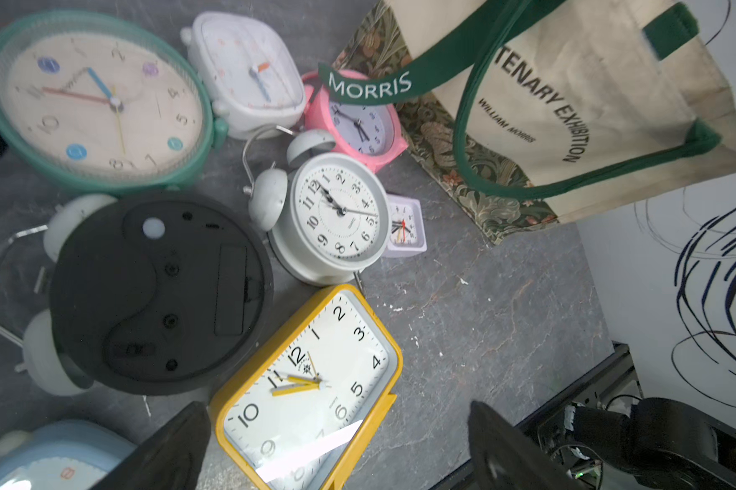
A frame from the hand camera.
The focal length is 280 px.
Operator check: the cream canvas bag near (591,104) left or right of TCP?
right

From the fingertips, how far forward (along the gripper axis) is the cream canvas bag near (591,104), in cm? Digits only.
19.6

